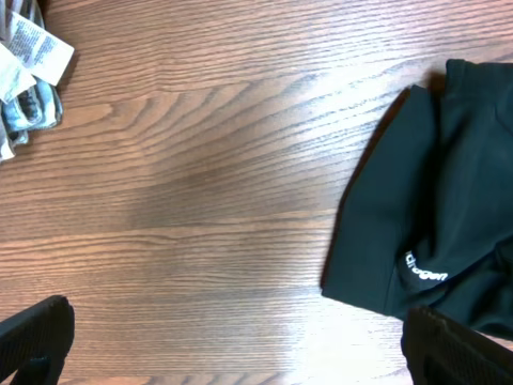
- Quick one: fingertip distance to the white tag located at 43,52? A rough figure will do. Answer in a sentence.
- The gap from the gripper tips to the white tag located at 43,52 is around 29 cm.
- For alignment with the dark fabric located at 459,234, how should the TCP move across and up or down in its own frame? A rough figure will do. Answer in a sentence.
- To center the dark fabric located at 459,234 on the tool axis, the gripper moves 17 cm right and 7 cm down.
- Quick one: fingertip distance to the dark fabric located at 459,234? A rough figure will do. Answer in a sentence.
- The gap from the gripper tips to the dark fabric located at 459,234 is around 24 cm.
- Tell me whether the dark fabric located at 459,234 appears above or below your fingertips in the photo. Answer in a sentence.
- The dark fabric located at 459,234 appears above the fingertips in the photo.
